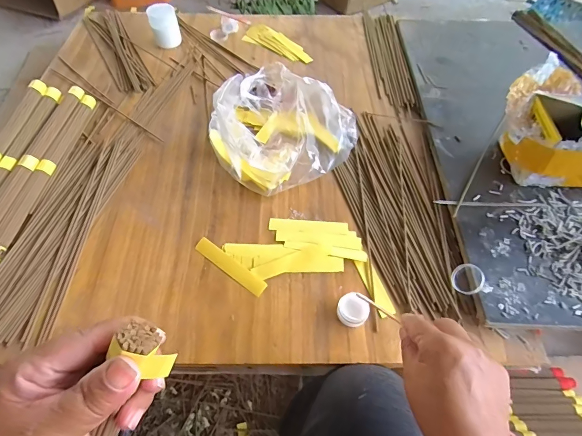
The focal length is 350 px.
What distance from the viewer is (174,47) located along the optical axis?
2.380 ft

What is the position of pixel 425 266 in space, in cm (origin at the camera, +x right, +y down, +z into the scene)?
(17.6, 6.3, 45.6)

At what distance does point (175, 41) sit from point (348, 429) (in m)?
0.750

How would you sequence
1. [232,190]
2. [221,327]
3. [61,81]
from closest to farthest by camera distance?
[221,327] < [232,190] < [61,81]

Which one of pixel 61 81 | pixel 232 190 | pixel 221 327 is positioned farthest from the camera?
pixel 61 81

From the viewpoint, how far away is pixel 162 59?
2.315 feet

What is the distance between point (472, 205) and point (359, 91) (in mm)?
311

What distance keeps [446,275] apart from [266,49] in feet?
1.886

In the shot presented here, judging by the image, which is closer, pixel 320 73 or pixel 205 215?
pixel 205 215

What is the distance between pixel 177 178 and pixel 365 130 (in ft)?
1.072

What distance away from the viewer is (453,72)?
26.95 inches

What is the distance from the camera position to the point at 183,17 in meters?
0.797

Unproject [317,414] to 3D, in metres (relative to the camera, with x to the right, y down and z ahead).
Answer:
(0.028, 0.208, 0.369)

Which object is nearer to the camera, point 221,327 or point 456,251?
point 221,327

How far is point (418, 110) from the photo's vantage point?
0.627 meters

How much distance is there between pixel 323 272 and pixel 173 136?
343 millimetres

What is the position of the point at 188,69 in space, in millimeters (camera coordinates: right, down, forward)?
(-203, -293, 687)

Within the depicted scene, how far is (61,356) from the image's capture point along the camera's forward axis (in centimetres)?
17.9

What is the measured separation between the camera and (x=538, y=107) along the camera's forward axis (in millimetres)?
493

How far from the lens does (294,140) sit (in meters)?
0.536

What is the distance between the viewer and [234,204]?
0.517 m

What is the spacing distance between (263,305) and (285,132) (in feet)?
0.884

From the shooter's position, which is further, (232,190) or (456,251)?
(232,190)
